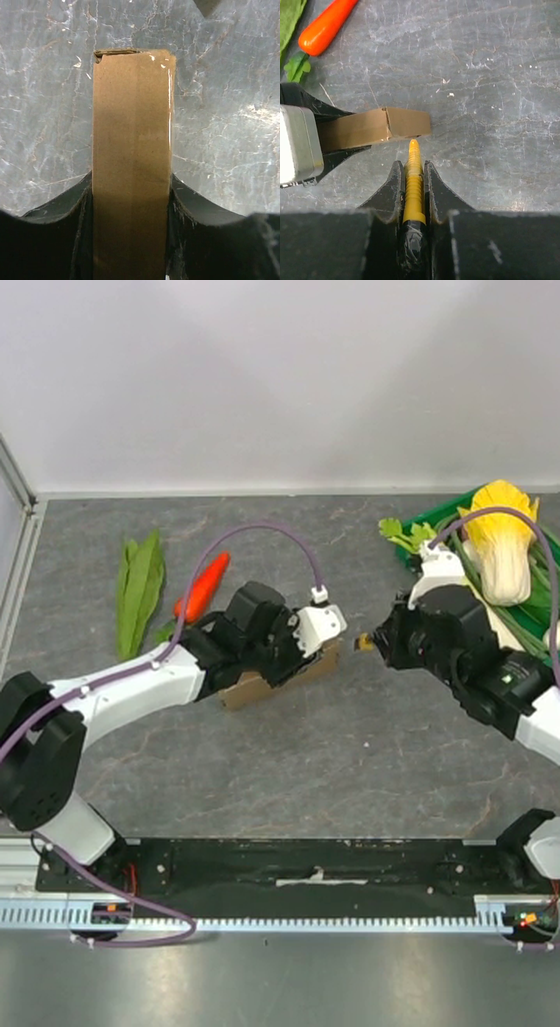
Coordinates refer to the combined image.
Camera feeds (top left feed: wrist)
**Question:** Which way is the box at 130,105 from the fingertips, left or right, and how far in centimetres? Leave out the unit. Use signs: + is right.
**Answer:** 0.1

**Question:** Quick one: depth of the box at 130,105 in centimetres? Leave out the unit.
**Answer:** 9.0

